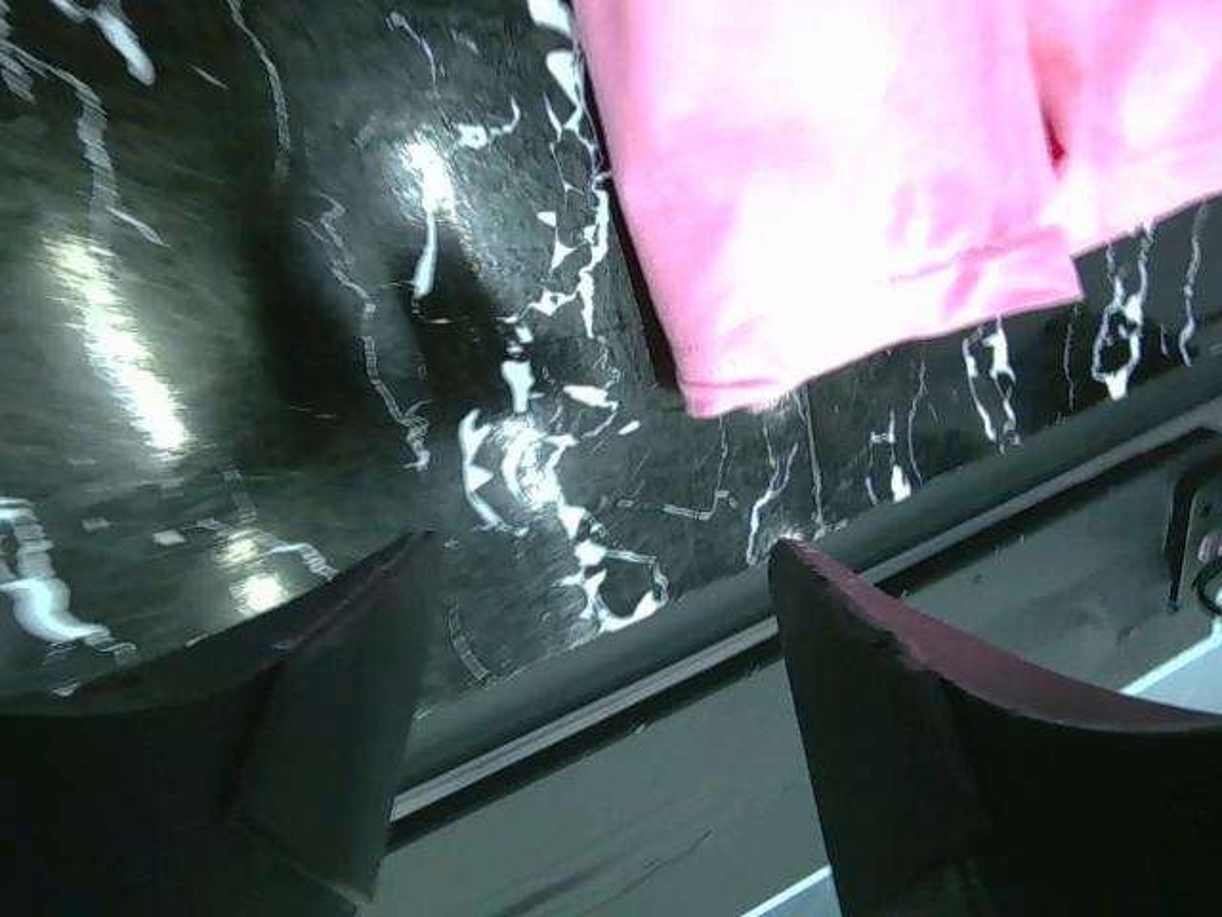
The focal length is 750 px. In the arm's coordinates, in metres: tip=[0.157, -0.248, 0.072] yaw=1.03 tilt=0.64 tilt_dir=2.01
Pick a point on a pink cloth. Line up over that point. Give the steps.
Pink cloth: pixel (842, 182)
Where the gripper would land: (517, 462)
Gap right in the picture ≈ 0.091 m
Gap up in the picture ≈ 0.074 m
Picture right, in the arm's axes = (cos(yaw), sin(yaw)) = (cos(1.03), sin(1.03)) = (0.515, 0.857)
Picture up, in the arm's axes = (-sin(yaw), cos(yaw)) = (-0.857, 0.515)
Move = gap right × picture right + gap up × picture up = 0.091 × (0.515, 0.857) + 0.074 × (-0.857, 0.515) = (-0.017, 0.116) m
Goal = tip + move = (0.157, -0.248) + (-0.017, 0.116) = (0.140, -0.132) m
Distance to move = √((-0.017)² + 0.116²) = 0.117 m
Lined up to begin with (within 0.02 m)? 0.117 ≥ 0.02, so no
